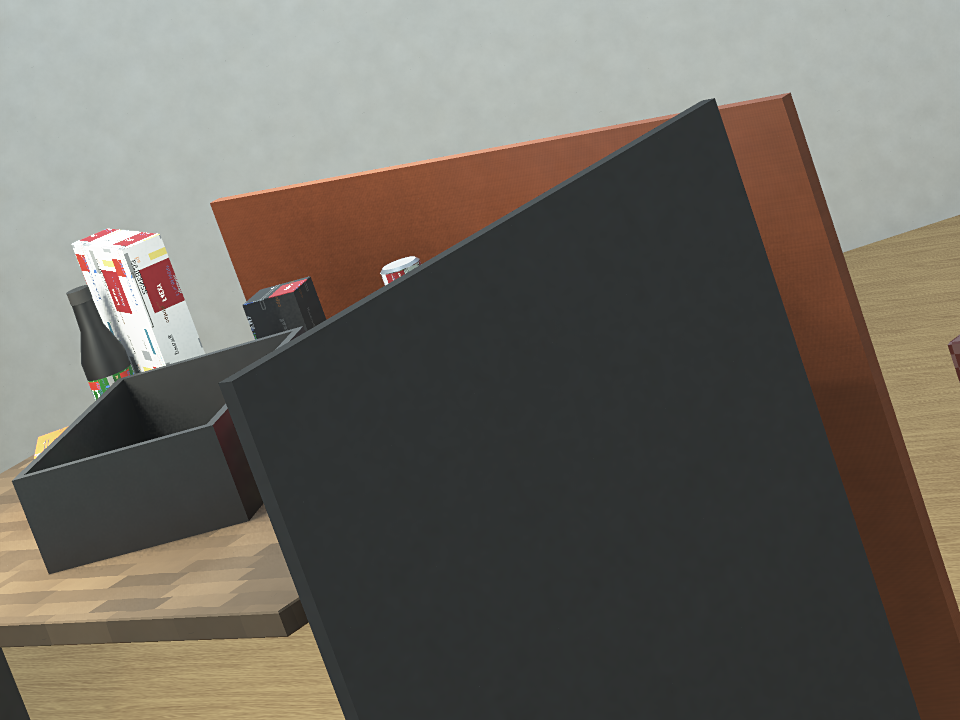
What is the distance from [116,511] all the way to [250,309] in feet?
1.897

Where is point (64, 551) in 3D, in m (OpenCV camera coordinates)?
(-0.482, 0.222, 3.631)

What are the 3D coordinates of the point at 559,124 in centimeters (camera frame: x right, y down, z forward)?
(18.3, -54.1, 719.2)

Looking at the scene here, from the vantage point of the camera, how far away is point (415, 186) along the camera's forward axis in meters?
4.305

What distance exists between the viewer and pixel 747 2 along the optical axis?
7101mm

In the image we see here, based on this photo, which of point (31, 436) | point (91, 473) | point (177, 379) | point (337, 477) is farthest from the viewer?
point (31, 436)

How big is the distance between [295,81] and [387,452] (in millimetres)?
4054

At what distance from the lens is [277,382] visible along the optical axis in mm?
3120

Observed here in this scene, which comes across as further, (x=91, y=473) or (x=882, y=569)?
(x=882, y=569)

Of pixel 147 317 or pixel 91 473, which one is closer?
pixel 91 473

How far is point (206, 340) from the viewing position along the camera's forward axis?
7.360 meters

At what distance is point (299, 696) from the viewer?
5.497 metres

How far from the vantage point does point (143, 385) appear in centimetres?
395.3

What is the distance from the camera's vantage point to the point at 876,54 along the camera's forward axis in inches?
280.21

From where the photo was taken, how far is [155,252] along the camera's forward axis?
3945 millimetres

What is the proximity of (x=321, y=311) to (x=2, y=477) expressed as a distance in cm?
49.5

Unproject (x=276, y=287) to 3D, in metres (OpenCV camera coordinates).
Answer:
(-0.270, -0.096, 4.148)

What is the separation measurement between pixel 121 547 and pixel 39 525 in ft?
0.331

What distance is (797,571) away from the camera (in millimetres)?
3690

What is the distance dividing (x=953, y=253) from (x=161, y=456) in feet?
11.877

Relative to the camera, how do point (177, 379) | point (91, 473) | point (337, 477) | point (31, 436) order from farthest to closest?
1. point (31, 436)
2. point (177, 379)
3. point (91, 473)
4. point (337, 477)

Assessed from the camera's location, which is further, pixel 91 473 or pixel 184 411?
pixel 184 411

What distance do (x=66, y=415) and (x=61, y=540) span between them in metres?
3.828
